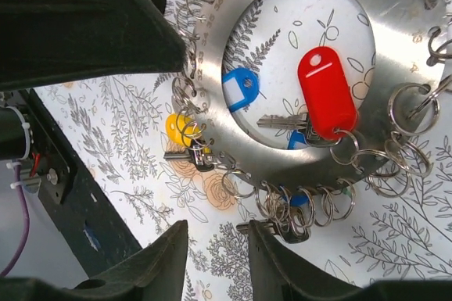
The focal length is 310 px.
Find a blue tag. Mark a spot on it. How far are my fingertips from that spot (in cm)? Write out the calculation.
Where the fingertips would meet: at (217, 226), depth ≈ 14.9 cm
Blue tag: at (246, 80), depth ≈ 18.7 cm
Forward = object depth − fingertip depth = 18.7 − 14.9 = 3.8 cm
Right of the fingertips ≈ 1.8 cm
Down from the fingertips ≈ -8.4 cm
Straight-line distance = √(forward² + right² + down²) = √(3.8² + 1.8² + (-8.4)²) = 9.4 cm
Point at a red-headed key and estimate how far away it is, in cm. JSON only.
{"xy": [321, 74], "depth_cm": 15.5}
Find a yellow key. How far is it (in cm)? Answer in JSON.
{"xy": [173, 128], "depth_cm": 23.1}
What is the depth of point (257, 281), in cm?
11.2
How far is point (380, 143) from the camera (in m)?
0.149
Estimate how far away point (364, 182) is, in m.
0.160
